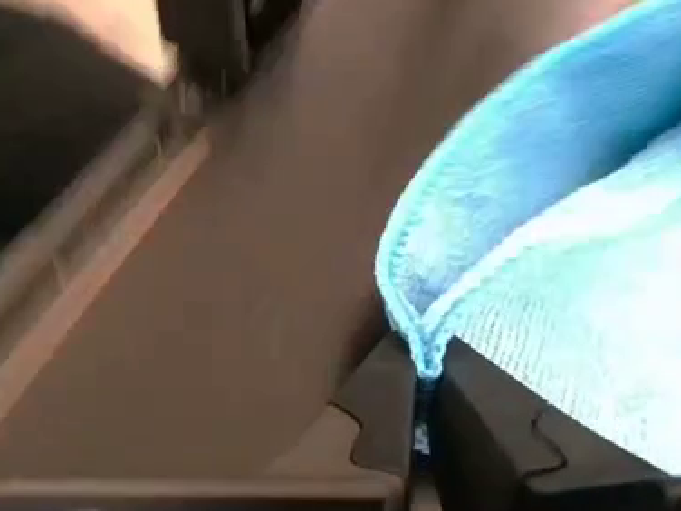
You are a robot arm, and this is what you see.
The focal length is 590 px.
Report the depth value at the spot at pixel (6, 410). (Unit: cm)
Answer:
12.5 cm
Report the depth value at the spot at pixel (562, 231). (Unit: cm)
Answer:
13.9 cm
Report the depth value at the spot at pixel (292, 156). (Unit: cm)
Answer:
17.3 cm
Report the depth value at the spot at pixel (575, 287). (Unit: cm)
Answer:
13.3 cm
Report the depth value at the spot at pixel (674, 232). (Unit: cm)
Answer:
14.2 cm
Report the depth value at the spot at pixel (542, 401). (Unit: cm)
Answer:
7.4 cm
